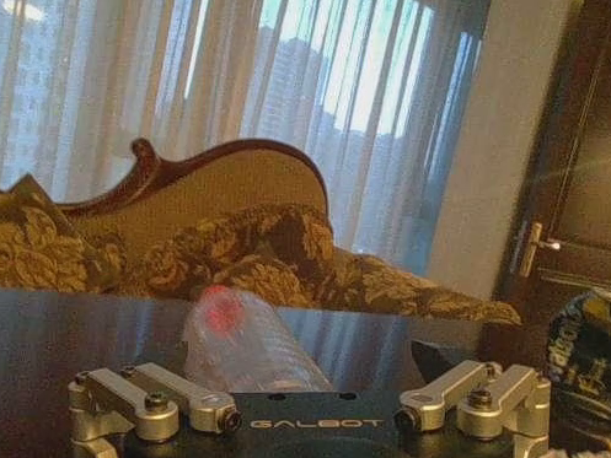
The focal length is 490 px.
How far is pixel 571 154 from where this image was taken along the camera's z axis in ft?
7.077

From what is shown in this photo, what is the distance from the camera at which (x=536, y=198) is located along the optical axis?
2.157 meters

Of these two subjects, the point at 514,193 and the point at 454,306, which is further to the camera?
the point at 514,193

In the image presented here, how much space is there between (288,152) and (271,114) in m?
0.731

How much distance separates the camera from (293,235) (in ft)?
5.391

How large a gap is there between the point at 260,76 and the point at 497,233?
1388 mm

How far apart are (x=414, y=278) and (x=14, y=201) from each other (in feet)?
3.915

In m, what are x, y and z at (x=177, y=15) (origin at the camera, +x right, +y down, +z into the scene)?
(-0.584, -0.976, 2.187)

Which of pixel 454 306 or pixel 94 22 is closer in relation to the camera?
pixel 454 306

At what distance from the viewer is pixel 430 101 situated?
3.085m

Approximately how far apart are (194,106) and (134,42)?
1.267 ft

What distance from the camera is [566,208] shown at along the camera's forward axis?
2186 millimetres

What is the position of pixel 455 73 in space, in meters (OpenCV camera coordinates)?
(0.950, -0.993, 3.153)

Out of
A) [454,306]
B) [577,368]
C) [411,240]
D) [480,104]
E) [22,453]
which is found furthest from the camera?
[411,240]

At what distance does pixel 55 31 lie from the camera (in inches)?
76.23

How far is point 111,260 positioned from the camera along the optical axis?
1.377 metres

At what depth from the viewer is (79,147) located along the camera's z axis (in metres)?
2.068

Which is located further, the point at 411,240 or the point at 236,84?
the point at 411,240

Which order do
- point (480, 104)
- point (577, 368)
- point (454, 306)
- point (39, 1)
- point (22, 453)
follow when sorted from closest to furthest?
point (22, 453)
point (577, 368)
point (454, 306)
point (39, 1)
point (480, 104)

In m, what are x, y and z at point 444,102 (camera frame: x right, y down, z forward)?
(0.880, -0.805, 3.149)

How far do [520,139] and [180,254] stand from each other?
165.2cm

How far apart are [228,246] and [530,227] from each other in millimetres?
1367

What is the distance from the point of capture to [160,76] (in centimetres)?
219.9
